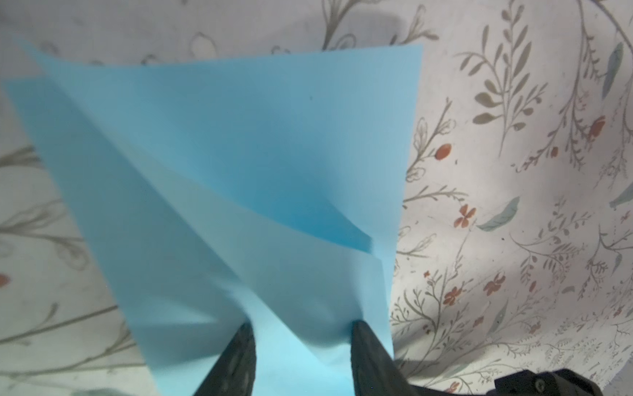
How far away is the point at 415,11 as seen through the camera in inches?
2.88

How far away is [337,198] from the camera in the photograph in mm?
84

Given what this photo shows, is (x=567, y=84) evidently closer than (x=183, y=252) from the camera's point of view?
No

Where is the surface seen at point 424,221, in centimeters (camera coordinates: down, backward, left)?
(1.0, -11.0, -4.7)

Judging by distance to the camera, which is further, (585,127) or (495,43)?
(585,127)

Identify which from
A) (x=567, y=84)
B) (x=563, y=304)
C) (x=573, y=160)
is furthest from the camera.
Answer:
(x=563, y=304)

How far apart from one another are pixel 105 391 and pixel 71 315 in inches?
1.33

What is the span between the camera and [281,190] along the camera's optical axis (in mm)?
75

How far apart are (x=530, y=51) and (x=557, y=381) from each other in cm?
14.8

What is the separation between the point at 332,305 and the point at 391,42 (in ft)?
0.30

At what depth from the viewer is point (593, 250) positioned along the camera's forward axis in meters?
0.20

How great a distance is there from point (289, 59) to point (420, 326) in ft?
0.48

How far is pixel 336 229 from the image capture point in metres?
0.09

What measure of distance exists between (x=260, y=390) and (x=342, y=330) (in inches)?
1.74

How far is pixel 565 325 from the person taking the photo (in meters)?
0.24

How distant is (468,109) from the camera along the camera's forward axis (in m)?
0.10

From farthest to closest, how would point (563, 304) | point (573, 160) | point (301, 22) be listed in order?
point (563, 304)
point (573, 160)
point (301, 22)

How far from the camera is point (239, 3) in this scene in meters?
0.06

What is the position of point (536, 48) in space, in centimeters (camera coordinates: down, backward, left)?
(-5.3, -9.7, -8.4)

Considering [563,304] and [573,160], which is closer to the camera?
[573,160]

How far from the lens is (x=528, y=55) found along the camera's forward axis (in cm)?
9.7

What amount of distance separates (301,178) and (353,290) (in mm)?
52

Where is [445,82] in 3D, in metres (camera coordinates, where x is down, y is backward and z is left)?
(-0.038, -0.087, -0.045)
